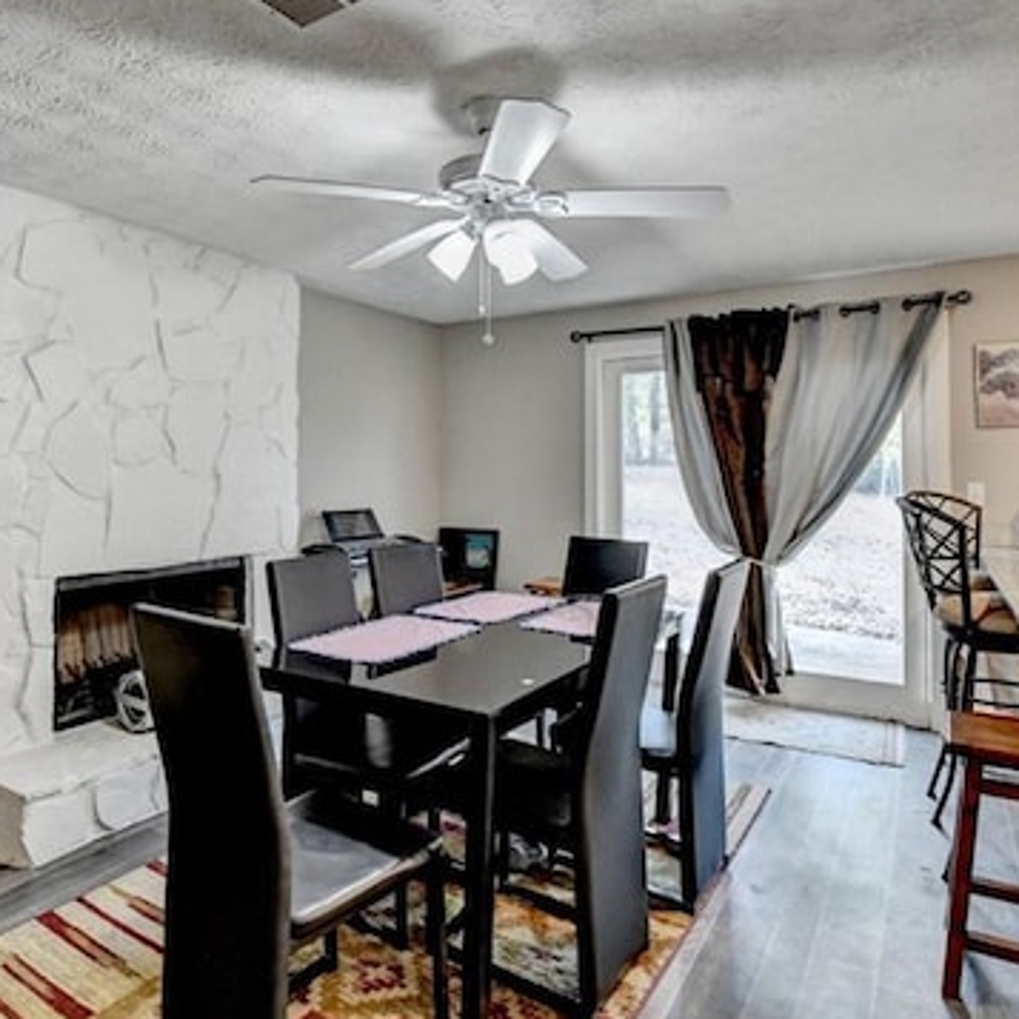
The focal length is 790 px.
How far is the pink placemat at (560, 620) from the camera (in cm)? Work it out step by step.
Opposite edges: (521, 622), (595, 635)
Physical size ≈ 27.1 cm
Size in pixels = √((595 - 521)² + (635 - 622)²) = 75 px
Depth = focal length × physical size / size in pixels = 790 × 27.1 / 75 = 285.5 cm
